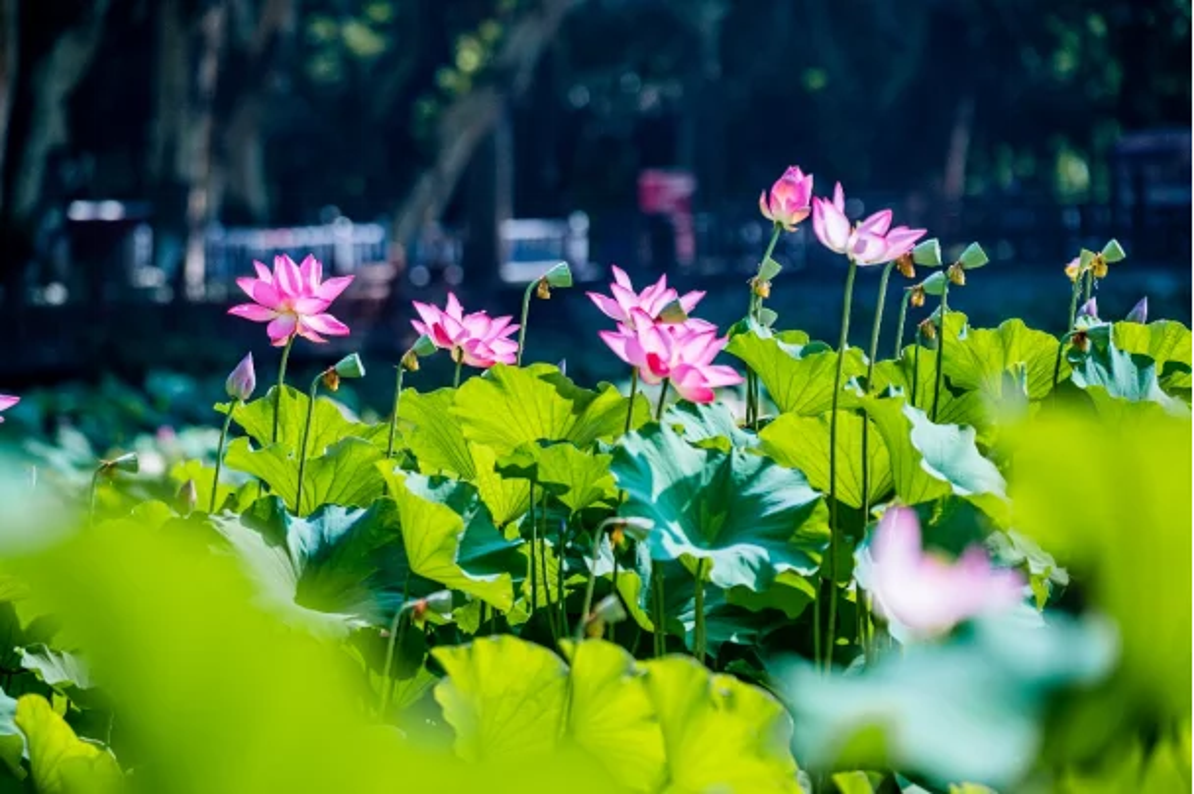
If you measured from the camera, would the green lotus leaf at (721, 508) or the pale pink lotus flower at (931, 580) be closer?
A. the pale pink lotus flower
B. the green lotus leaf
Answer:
A. the pale pink lotus flower
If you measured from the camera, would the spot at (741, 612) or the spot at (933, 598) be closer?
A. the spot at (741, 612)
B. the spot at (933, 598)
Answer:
B. the spot at (933, 598)
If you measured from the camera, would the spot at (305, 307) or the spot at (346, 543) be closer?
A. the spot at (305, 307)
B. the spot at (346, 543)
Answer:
B. the spot at (346, 543)
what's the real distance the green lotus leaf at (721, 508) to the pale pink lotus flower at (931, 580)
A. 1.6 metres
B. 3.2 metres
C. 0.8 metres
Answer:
A. 1.6 metres
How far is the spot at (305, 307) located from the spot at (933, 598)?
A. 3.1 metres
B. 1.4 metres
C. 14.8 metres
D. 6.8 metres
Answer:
A. 3.1 metres
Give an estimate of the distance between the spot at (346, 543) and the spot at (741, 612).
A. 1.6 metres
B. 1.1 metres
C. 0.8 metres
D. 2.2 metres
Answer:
C. 0.8 metres
